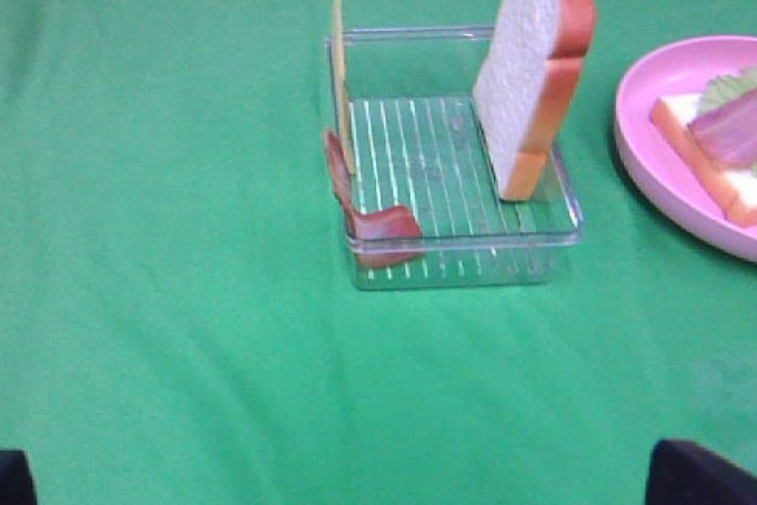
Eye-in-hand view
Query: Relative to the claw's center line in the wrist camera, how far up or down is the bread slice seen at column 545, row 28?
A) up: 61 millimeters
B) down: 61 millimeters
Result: A) up: 61 millimeters
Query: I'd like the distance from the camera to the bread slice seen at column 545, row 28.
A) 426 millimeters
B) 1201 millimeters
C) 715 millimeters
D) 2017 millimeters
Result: A) 426 millimeters
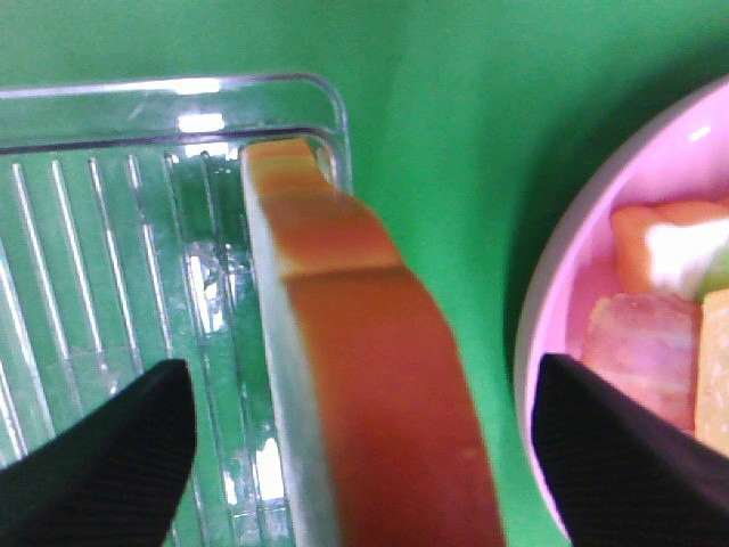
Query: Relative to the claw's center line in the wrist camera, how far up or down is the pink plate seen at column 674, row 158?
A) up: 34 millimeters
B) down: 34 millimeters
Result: A) up: 34 millimeters
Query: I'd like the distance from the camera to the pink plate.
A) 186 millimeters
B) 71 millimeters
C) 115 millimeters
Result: A) 186 millimeters
